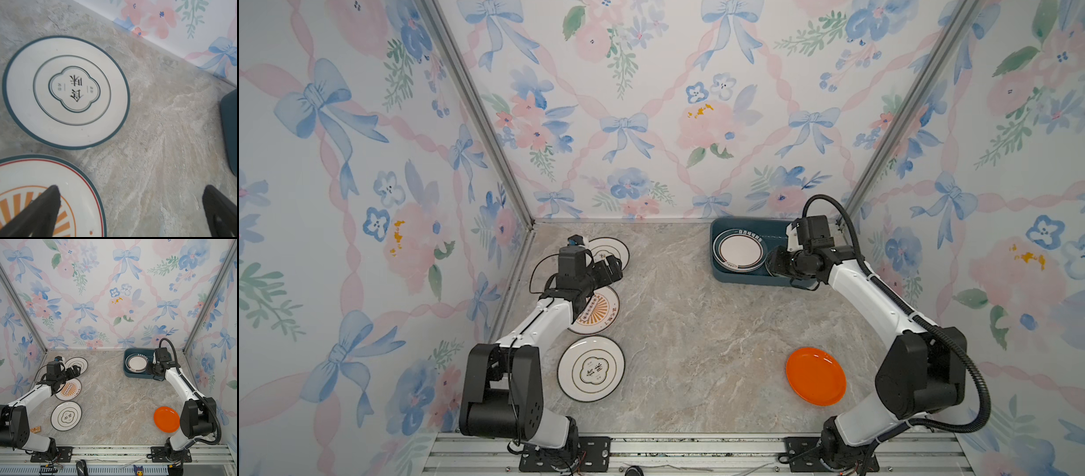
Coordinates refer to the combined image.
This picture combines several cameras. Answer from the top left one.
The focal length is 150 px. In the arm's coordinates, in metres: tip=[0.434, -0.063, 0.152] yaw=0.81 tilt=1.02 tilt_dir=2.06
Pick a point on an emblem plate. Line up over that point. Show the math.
Emblem plate: pixel (66, 92)
Where the gripper would land: (90, 189)
Gap right in the picture ≈ -0.051 m
Gap up in the picture ≈ 0.129 m
Picture right, in the arm's axes = (cos(yaw), sin(yaw)) = (cos(0.81), sin(0.81)) = (0.689, 0.724)
Picture up, in the arm's axes = (-sin(yaw), cos(yaw)) = (-0.724, 0.689)
Move = gap right × picture right + gap up × picture up = -0.051 × (0.689, 0.724) + 0.129 × (-0.724, 0.689) = (-0.129, 0.052) m
Goal = tip + move = (0.434, -0.063) + (-0.129, 0.052) = (0.305, -0.011) m
Length of the move = √((-0.129)² + 0.052²) = 0.139 m
Already lined up (within 0.02 m)? 0.139 ≥ 0.02, so no
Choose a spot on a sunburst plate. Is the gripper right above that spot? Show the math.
Sunburst plate: pixel (10, 178)
Where the gripper would land: (90, 189)
Gap right in the picture ≈ -0.088 m
Gap up in the picture ≈ 0.011 m
Picture right, in the arm's axes = (cos(yaw), sin(yaw)) = (cos(0.81), sin(0.81)) = (0.689, 0.724)
Picture up, in the arm's axes = (-sin(yaw), cos(yaw)) = (-0.724, 0.689)
Move = gap right × picture right + gap up × picture up = -0.088 × (0.689, 0.724) + 0.011 × (-0.724, 0.689) = (-0.069, -0.056) m
Goal = tip + move = (0.434, -0.063) + (-0.069, -0.056) = (0.365, -0.119) m
Length of the move = √((-0.069)² + (-0.056)²) = 0.089 m
Lined up (within 0.02 m)? 0.089 ≥ 0.02, so no
